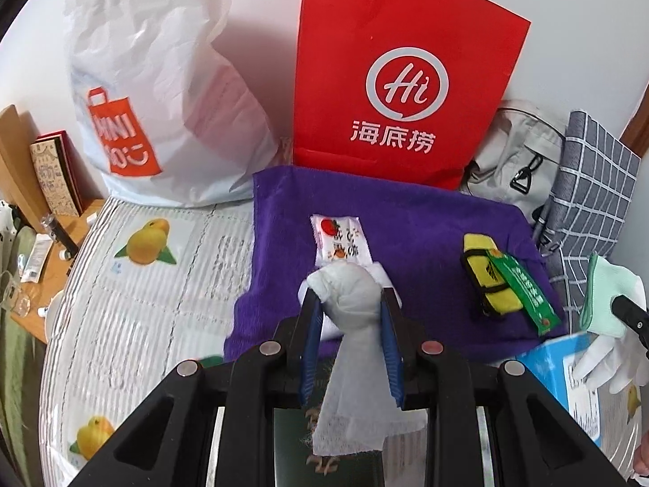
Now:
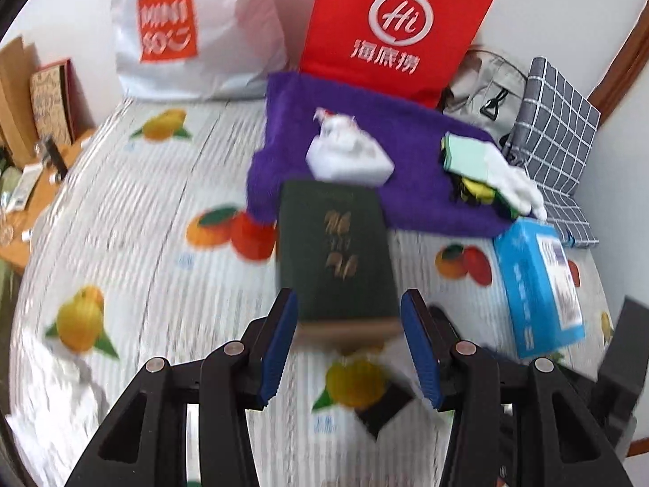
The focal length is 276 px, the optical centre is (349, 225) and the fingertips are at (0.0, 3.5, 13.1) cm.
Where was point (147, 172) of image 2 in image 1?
[136, 302]
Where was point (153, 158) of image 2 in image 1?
[140, 284]
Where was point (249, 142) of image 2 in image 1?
[238, 265]
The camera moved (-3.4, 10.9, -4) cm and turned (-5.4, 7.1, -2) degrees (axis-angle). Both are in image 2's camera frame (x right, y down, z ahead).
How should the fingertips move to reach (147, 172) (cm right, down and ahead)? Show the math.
Match in image 1: (136, 302)
Lens distortion: too large to triangulate
Estimated depth: about 22.9 cm
Right of the camera: about -21.3 cm
Down from the camera: about -5.6 cm
From the fingertips = (right, down, depth) - fingertips = (-21.3, -5.6, 22.9) - (0.0, 3.5, 13.1) = (-21.3, -9.1, 9.8) cm
If I closed now, would that point be between the fingertips? no
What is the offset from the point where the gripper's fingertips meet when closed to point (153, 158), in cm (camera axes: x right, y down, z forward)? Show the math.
Match in image 1: (140, 284)
Lens distortion: too large to triangulate
Estimated depth: about 23.9 cm
Right of the camera: about -21.6 cm
Down from the camera: about -7.4 cm
From the fingertips = (right, down, depth) - fingertips = (-21.6, -7.4, 23.9) - (0.0, 3.5, 13.1) = (-21.6, -10.9, 10.8) cm
If I closed now, would that point be between the fingertips? no
